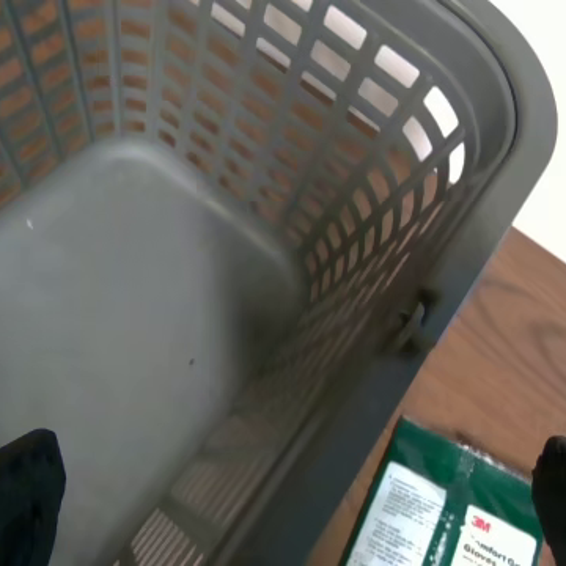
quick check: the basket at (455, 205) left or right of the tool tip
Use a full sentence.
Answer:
In this image, the basket at (455, 205) sits on the gripper's right.
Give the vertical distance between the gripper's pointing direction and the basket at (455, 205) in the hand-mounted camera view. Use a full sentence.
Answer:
Looking through the wrist camera, the vertical separation between the gripper's forward line and the basket at (455, 205) is 6 mm up.
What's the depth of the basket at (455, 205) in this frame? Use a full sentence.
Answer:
The picture puts the basket at (455, 205) at a depth of 218 mm.
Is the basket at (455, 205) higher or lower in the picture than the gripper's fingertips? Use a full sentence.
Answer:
The basket at (455, 205) is higher in the picture.
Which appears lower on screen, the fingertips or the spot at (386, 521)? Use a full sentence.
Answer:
In the camera image, the spot at (386, 521) appears lower than the fingertips.
